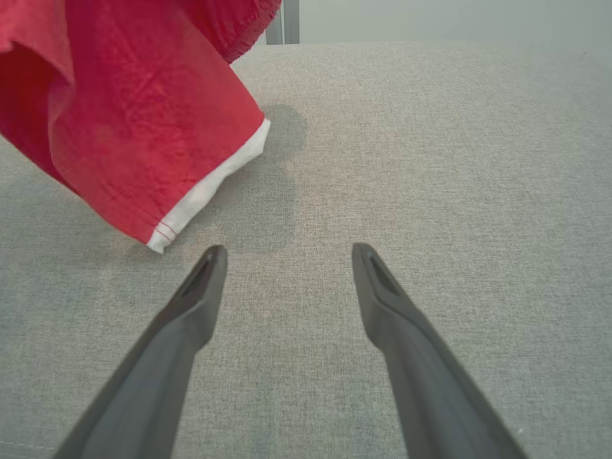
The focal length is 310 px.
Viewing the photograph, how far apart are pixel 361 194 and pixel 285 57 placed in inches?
9.80

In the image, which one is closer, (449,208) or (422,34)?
(449,208)

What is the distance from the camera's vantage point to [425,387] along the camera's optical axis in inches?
2.55

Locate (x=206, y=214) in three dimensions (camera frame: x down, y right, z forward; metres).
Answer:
(-0.011, -0.071, 0.217)

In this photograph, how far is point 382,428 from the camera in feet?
0.526

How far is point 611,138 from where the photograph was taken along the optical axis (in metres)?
0.279

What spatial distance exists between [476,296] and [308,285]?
0.099 metres

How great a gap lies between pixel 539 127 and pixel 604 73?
18.1cm

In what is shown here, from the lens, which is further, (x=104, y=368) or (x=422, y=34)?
(x=422, y=34)

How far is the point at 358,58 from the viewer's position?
375 mm

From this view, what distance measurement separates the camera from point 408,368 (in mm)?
70

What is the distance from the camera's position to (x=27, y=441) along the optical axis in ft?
0.501

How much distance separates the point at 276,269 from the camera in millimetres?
197

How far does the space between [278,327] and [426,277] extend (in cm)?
9.5

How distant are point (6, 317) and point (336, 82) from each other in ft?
1.117

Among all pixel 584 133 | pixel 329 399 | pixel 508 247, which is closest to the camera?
pixel 329 399

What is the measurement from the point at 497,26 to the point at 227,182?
74.7 cm

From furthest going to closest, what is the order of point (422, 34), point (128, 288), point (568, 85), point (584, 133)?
point (422, 34) → point (568, 85) → point (584, 133) → point (128, 288)

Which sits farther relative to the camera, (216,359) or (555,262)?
(555,262)

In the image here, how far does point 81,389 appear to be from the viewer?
163 mm

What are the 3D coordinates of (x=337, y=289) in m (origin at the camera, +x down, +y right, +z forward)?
(0.036, 0.019, 0.192)

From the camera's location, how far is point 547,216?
0.739ft

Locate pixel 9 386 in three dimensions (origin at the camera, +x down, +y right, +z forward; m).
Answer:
(0.093, -0.174, 0.162)
